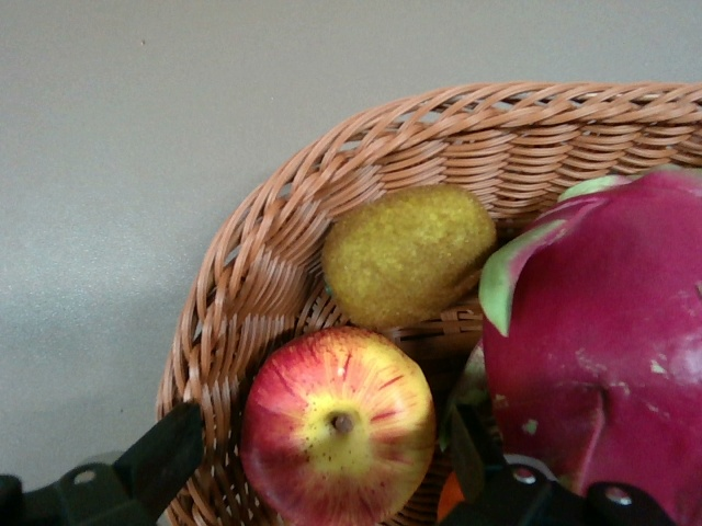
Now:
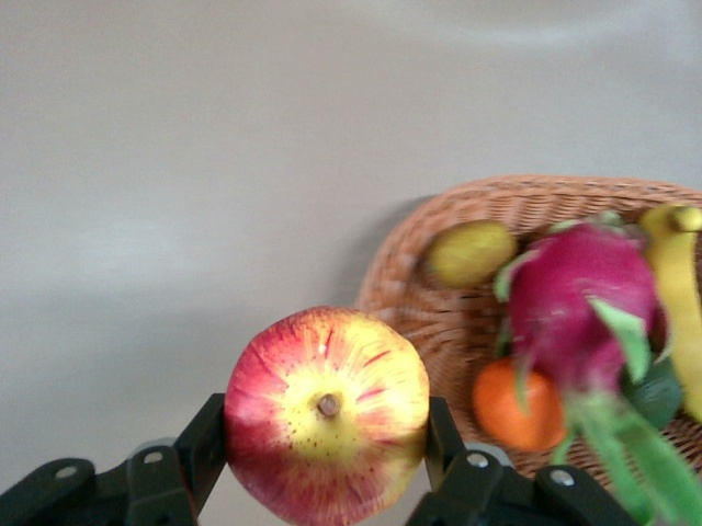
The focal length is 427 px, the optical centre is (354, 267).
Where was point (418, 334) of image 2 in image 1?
hidden
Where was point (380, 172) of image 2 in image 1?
[247, 115]
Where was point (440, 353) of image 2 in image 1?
hidden
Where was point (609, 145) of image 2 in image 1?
[652, 55]
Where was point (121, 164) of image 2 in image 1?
out of view
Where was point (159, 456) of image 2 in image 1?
on the gripper
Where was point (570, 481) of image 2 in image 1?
on the gripper
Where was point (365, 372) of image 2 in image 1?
moved
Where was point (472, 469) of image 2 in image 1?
on the gripper
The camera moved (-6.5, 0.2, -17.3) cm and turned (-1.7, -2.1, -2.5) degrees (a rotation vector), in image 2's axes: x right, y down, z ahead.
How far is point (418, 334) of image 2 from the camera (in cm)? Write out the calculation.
Match in image 1: hidden, so can't triangulate
Estimated depth: about 35.6 cm
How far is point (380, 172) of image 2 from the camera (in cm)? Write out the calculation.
Match in image 1: (247, 115)
Lens distortion: small
Corrected for the turn = (247, 115) rotated by (1.7, 2.1, 2.5) degrees = (269, 98)
Disparity in x = 269 - 380 = -111 px
Pixels from centre = 269 - 354 = -85 px
Depth = (focal length * move right - pixels from centre * move ahead) / disparity = (427 * (-6.5) - (-85) * (-17.3)) / (-111) = (-2775.5 - 1470.5) / (-111) = -4246 / (-111) = 38.3 cm
